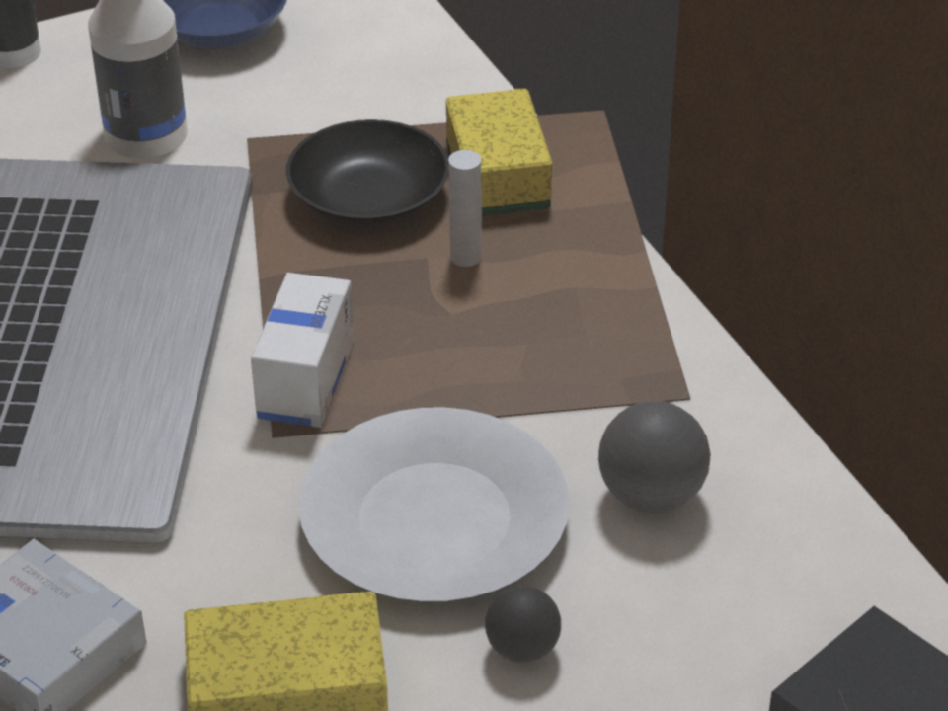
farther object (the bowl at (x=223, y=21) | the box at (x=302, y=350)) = bowl
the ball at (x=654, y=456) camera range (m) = 1.2
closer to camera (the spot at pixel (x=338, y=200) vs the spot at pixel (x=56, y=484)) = spot at pixel (x=56, y=484)
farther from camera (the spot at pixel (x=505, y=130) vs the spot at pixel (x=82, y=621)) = spot at pixel (x=505, y=130)
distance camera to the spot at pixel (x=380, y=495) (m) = 1.3
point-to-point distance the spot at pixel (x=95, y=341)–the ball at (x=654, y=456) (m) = 0.4
